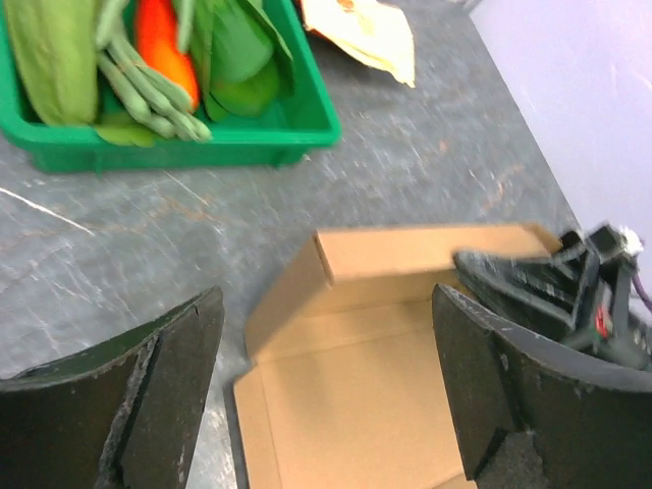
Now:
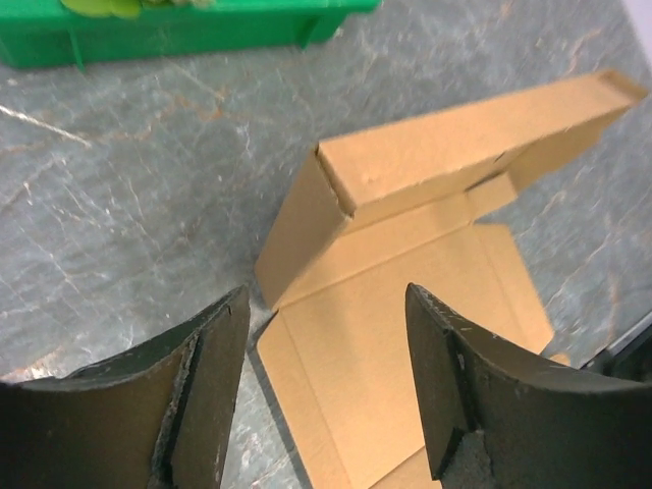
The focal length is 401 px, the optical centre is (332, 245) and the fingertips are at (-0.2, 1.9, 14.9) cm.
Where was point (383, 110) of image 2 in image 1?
[340, 220]
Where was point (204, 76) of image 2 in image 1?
[193, 186]
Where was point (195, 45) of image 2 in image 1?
[189, 162]
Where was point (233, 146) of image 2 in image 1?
[212, 242]
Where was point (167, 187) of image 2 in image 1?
[152, 273]
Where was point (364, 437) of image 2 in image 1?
out of view
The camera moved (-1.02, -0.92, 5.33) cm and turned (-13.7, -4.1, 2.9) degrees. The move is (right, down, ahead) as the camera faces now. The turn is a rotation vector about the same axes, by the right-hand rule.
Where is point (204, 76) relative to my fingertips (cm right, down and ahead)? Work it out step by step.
Match in image 1: (193, 186)
Lens distortion: small
Without the rotation = (193, 186) rotated by (13.7, 4.1, -2.9) degrees = (211, 92)
Disparity in y = 92 − 76 = 16 px
Pixels from centre = 92 − 245 = -153 px
Depth = (focal length × move down − pixels from centre × move ahead) / disparity = (401 × (-0.92) − (-153) × 5.33) / 16 = (-368.92 − (-815.49)) / 16 = 446.57 / 16 = 27.9 cm
Right of the camera = (x − centre x) × depth / focal length = (204 − 332) × 27.9 / 401 = -8.9 cm
Down from the camera = (y − centre y) × depth / focal length = (76 − 245) × 27.9 / 401 = -11.8 cm
Offset = (right, down, depth) − fingertips = (-8.9, -11.8, 27.9) − (-0.2, 1.9, 14.9) = (-8.7, -13.7, 13.0) cm
Is that point where the fingertips would close? no
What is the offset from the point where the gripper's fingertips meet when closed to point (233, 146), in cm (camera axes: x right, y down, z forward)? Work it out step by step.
Match in image 1: (212, 242)
Lens distortion: small
Without the rotation = (212, 242) rotated by (13.7, 4.1, -2.9) degrees = (237, 151)
Disparity in y = 151 − 146 = 5 px, too small to triangulate
Depth by eye ≈ 26.9 cm
Right of the camera = (x − centre x) × depth / focal length = (233 − 332) × 26.9 / 401 = -6.6 cm
Down from the camera = (y − centre y) × depth / focal length = (146 − 245) × 26.9 / 401 = -6.6 cm
Offset = (right, down, depth) − fingertips = (-6.6, -6.6, 26.9) − (-0.2, 1.9, 14.9) = (-6.4, -8.5, 12.0) cm
Is that point where the fingertips would close? no
